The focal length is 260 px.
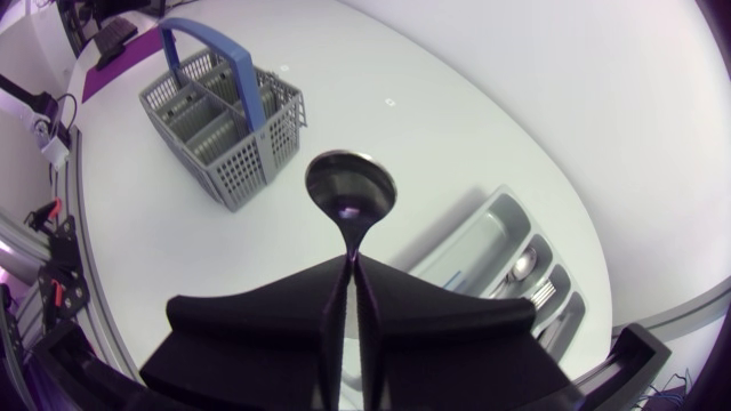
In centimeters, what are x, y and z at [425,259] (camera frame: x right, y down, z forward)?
(8.2, 7.9, 28.9)

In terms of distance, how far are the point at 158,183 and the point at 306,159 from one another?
25.3 cm

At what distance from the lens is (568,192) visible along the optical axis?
0.460 m

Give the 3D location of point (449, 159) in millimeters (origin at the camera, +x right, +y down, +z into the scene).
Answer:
(166, -58, 435)

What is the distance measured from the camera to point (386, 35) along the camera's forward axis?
2.045 feet

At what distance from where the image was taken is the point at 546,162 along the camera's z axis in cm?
48.7

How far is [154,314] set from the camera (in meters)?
0.243

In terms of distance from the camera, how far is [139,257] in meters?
0.273

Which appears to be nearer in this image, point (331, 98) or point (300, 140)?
point (300, 140)

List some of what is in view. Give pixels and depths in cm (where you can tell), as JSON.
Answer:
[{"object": "metal spoon", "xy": [350, 187]}, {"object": "organizer", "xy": [480, 247], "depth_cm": 36.1}, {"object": "grey cutlery basket", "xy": [223, 120], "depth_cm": 27.6}]

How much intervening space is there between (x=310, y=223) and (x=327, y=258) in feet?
0.176

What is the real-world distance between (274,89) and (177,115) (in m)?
0.145

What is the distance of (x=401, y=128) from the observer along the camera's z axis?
0.452 m

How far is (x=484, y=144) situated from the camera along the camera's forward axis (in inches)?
18.59

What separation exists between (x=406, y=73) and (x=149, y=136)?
558 millimetres

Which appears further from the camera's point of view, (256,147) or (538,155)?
(538,155)

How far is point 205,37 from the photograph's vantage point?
184 mm

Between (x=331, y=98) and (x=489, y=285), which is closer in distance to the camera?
(x=489, y=285)
